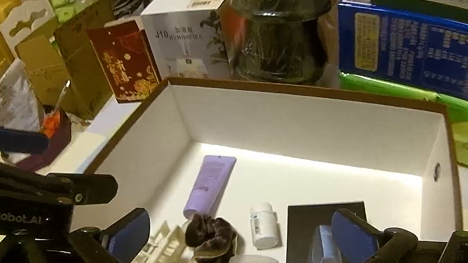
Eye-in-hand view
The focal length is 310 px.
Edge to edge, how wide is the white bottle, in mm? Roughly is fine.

Just about 27 mm.

